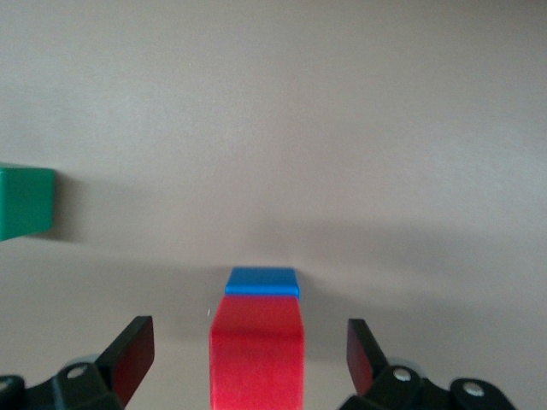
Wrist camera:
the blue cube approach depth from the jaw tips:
67 mm
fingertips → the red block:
19 mm
